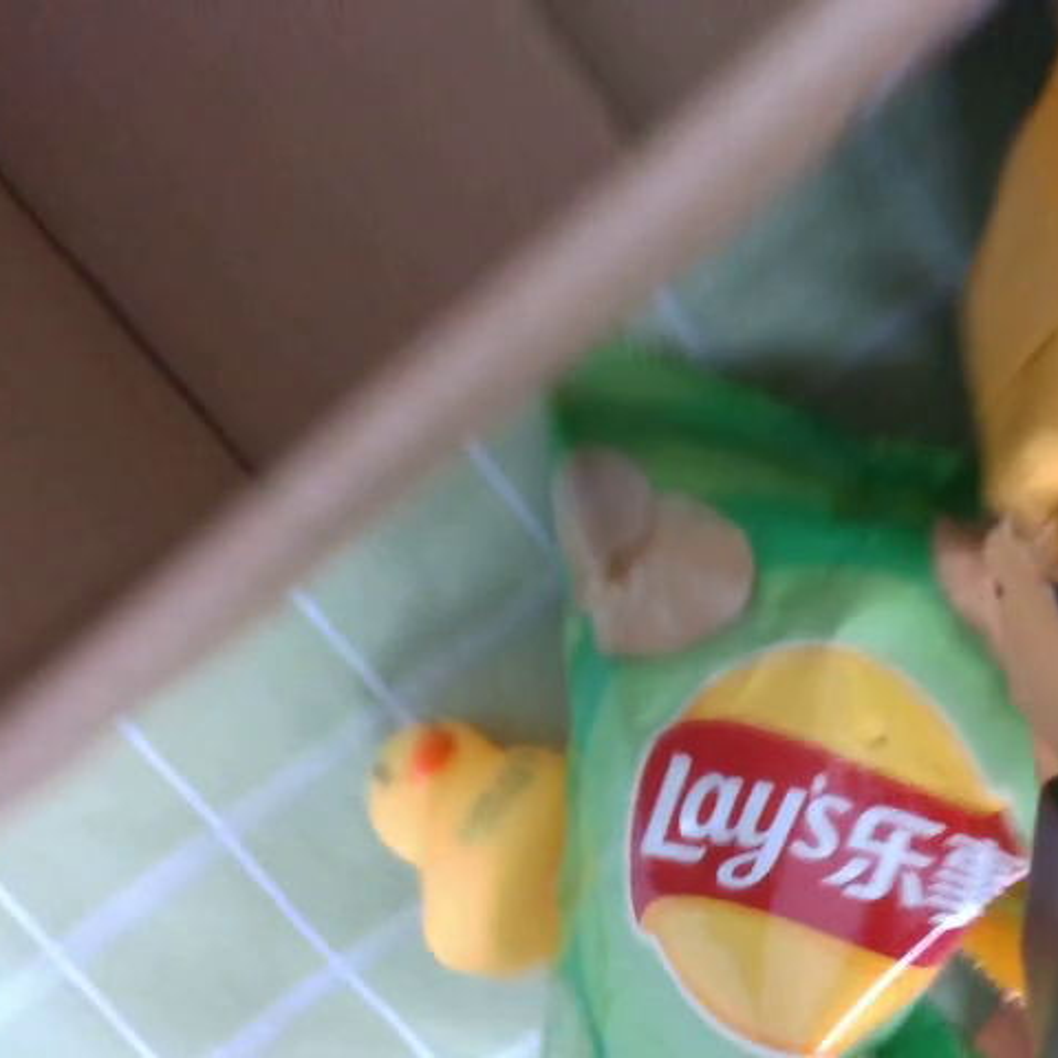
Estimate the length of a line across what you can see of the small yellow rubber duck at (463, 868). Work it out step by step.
Actual size ≈ 4.7 cm
Opposite edges: (458, 969), (471, 726)
Apparent size = √((471 - 458)² + (969 - 726)²) = 243 px
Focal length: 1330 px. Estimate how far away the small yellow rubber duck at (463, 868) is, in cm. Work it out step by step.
Depth = focal length · actual size / apparent size = 1330 · 4.7 / 243 = 25.7 cm
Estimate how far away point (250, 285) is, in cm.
25.9
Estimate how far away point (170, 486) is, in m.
0.232
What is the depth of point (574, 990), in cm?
22.6
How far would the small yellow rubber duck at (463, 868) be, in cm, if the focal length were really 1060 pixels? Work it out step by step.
Depth = focal length · actual size / apparent size = 1060 · 4.7 / 243 = 20.5 cm
